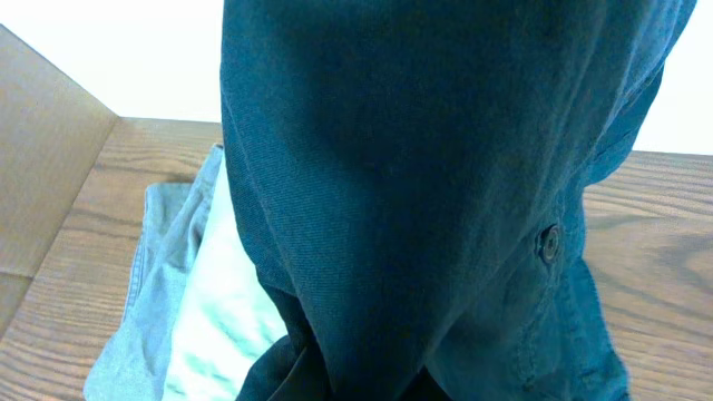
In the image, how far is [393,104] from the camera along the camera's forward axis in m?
0.087

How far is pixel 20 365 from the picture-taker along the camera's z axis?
0.356 m

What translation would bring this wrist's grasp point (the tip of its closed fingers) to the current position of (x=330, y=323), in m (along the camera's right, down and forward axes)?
(-0.005, -0.007, -0.015)

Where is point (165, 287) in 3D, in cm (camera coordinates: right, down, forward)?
(-17.2, 7.7, 32.0)

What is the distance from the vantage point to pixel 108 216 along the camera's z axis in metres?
0.412

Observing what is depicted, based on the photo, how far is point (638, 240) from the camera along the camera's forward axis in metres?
0.301

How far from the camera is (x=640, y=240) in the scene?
0.301 m

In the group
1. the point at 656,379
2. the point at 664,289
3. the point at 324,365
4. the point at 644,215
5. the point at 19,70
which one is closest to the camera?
the point at 324,365

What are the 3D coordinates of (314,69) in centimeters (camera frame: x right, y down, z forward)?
(-1.0, -3.0, 8.4)

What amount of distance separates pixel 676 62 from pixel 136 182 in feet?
1.675

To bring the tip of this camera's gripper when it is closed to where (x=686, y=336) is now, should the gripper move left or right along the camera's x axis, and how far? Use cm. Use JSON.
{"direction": "right", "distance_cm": 24.6}

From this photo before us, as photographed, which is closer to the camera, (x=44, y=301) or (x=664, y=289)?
(x=664, y=289)

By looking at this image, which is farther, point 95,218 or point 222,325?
point 95,218

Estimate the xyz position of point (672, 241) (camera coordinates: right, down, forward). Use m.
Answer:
(0.259, 0.033, 0.296)

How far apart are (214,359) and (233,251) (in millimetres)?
88

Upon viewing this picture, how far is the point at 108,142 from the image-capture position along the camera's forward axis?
463 millimetres

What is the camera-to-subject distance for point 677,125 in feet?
0.925

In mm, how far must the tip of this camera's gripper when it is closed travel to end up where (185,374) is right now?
254

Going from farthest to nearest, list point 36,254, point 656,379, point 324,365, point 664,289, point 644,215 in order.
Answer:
1. point 36,254
2. point 644,215
3. point 664,289
4. point 656,379
5. point 324,365

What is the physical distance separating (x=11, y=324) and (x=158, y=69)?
1.010 ft

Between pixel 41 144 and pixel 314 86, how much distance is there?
0.461 meters

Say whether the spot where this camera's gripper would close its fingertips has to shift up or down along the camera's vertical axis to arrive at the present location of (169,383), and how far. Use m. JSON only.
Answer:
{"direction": "down", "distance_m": 0.110}

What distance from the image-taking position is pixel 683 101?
258 mm

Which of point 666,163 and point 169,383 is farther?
point 666,163

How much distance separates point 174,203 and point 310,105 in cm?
36.4

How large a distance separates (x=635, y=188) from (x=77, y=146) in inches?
23.56

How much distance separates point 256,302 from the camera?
0.295 m
